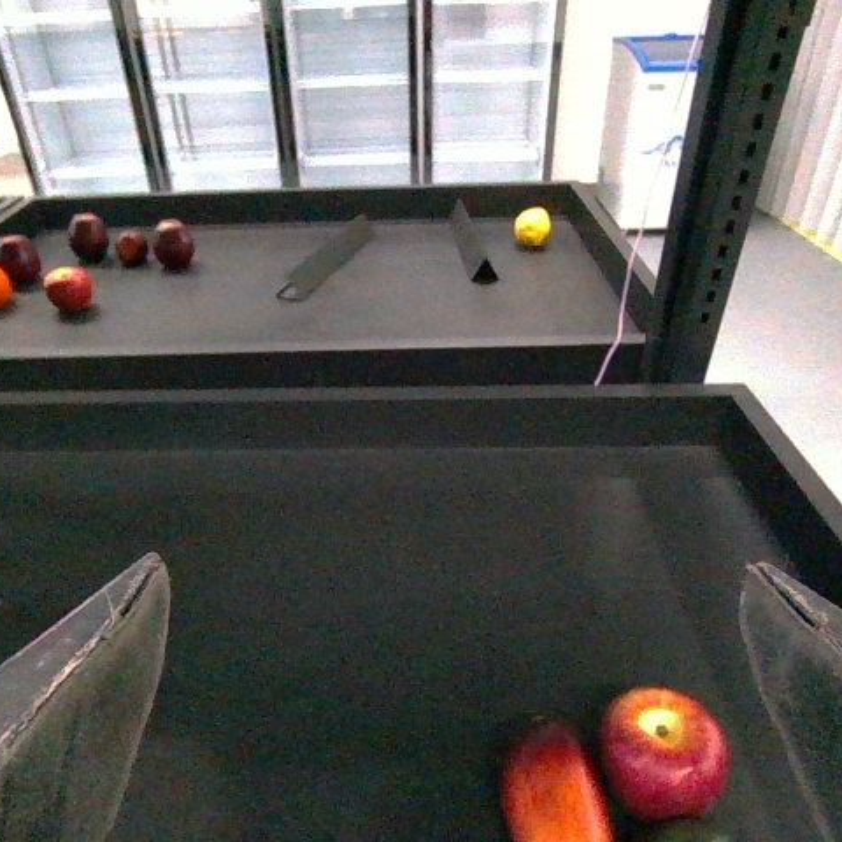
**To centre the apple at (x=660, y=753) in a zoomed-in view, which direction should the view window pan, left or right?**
Right

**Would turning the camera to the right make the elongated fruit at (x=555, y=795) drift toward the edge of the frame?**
No

